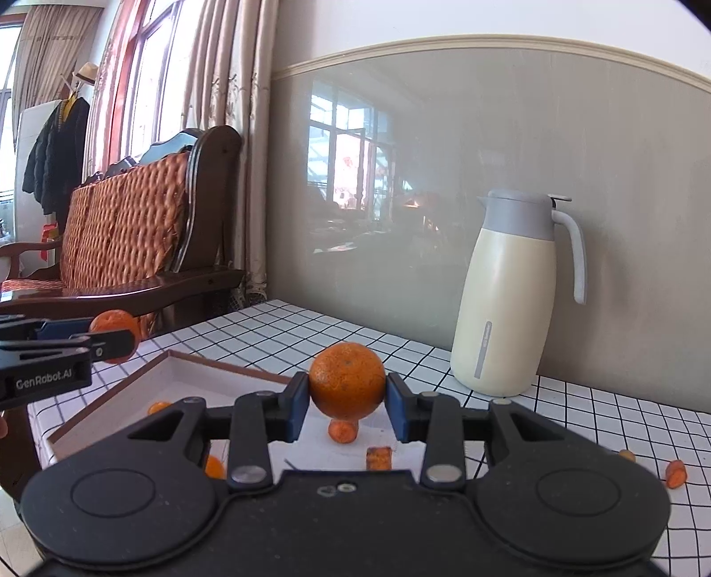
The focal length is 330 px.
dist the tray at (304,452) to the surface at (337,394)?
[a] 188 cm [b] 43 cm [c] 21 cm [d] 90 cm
[c]

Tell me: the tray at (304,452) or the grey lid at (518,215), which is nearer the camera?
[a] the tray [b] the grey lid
[a]

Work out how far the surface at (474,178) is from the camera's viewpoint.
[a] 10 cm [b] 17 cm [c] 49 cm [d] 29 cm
[c]

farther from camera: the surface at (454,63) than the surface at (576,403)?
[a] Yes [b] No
[a]

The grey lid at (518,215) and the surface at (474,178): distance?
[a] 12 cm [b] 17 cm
[b]

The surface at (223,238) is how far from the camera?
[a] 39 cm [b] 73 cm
[b]

